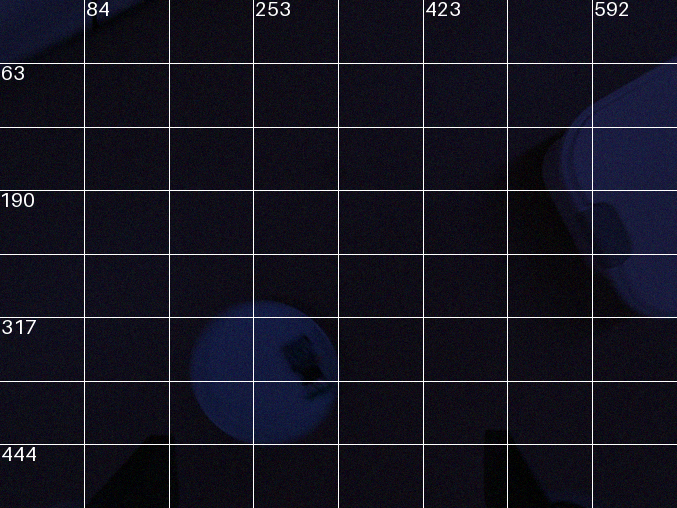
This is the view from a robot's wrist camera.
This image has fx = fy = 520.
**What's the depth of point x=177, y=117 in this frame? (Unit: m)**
0.660

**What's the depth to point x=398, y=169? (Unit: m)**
0.654

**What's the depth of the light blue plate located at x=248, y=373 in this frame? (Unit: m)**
0.685

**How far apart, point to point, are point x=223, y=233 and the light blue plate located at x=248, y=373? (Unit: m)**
0.184

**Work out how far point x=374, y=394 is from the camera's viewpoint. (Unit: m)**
0.683

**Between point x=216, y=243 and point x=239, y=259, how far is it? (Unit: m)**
0.035

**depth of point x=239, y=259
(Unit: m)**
0.673

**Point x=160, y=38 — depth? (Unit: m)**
0.651

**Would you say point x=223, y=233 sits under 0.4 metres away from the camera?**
No.

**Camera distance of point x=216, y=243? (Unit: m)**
0.672

